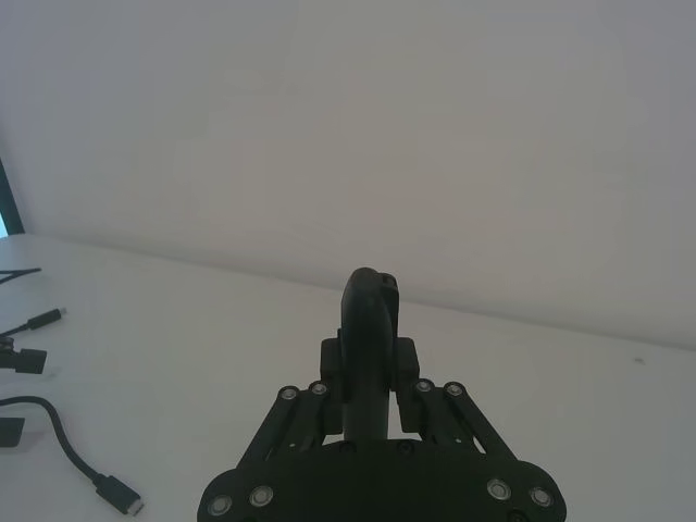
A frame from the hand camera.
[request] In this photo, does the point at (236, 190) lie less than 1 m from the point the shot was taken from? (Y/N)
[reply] Y
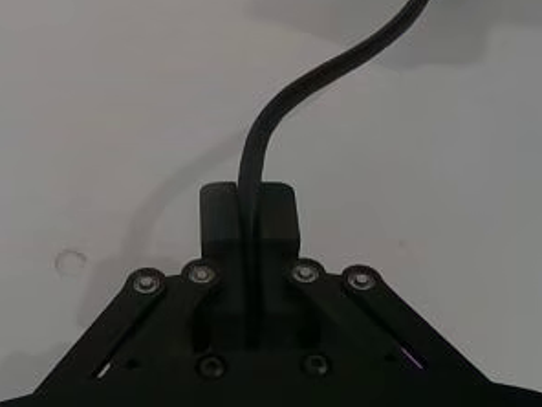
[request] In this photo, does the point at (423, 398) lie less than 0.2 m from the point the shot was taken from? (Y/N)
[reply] Y
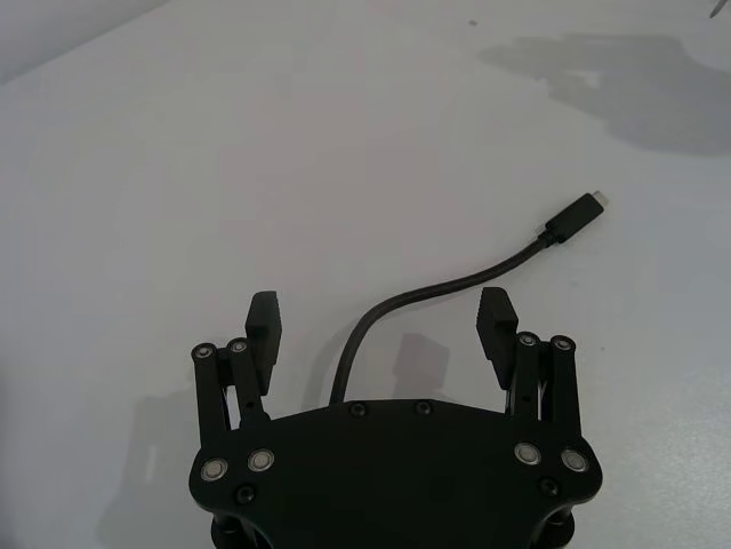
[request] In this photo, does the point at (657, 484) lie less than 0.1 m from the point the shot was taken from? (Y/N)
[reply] N
